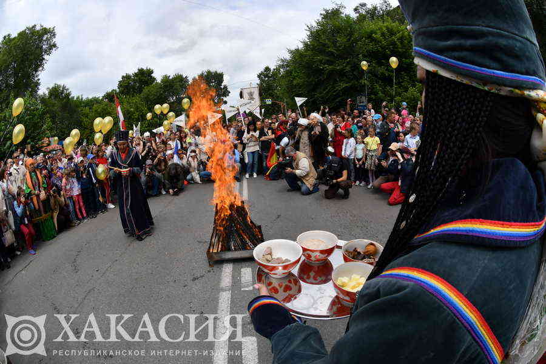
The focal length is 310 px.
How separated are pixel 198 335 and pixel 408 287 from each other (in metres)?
3.64

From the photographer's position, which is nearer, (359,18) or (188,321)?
(188,321)

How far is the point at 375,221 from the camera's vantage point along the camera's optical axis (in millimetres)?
6992

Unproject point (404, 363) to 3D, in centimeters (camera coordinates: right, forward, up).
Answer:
(29, 69, -40)

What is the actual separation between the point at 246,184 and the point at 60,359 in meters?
8.50

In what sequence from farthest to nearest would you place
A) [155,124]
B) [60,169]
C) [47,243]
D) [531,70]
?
[155,124], [60,169], [47,243], [531,70]

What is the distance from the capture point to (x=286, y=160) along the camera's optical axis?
10336 millimetres

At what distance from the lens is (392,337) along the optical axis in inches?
27.3

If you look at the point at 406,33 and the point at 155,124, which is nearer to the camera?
the point at 406,33

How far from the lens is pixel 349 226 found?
6773 mm

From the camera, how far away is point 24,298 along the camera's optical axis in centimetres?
522

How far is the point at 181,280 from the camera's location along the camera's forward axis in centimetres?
507

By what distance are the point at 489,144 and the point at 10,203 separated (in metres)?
9.17

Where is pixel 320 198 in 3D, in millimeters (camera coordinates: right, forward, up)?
(1410, 9273, -494)

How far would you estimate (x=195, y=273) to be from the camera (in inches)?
208

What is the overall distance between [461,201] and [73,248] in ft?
27.2

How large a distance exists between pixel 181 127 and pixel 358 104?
34.6 ft

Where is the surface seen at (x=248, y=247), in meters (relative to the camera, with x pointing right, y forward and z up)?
(-0.43, 5.52, -1.16)

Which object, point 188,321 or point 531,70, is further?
point 188,321

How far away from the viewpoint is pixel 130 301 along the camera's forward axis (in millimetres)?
4555

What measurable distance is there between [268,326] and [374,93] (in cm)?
2550

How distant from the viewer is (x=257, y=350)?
3.41 m

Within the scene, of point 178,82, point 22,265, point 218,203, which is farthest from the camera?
point 178,82
